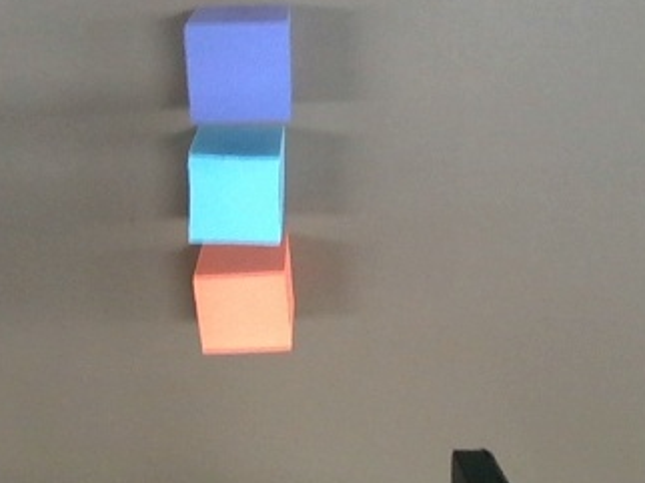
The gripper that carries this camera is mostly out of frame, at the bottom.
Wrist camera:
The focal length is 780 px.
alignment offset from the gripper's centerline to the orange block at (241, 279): 0.9 centimetres to the left / 4.6 centimetres down
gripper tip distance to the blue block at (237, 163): 32.2 centimetres
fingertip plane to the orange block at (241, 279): 34.9 centimetres
